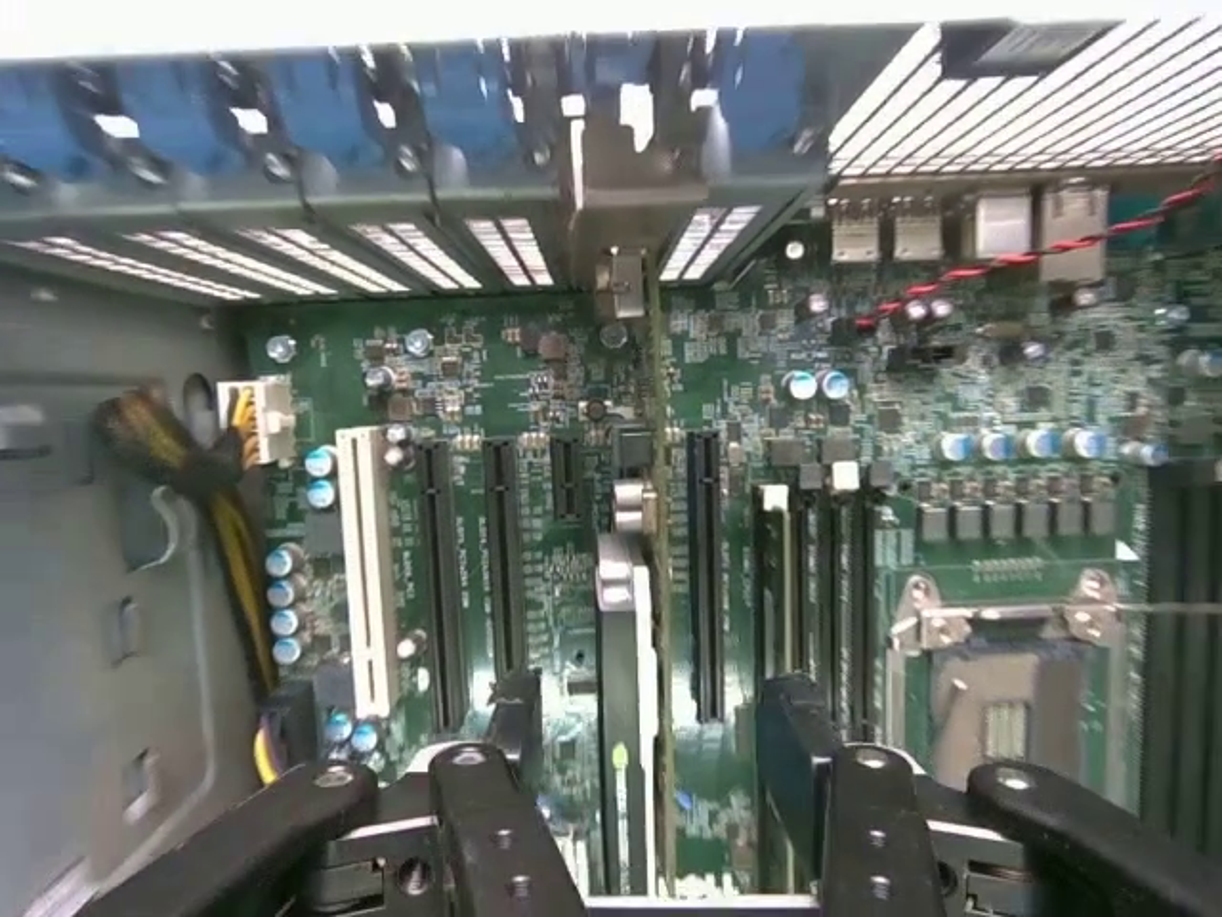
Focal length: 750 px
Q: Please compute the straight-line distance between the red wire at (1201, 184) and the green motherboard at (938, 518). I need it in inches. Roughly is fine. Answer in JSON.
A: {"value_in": 4}
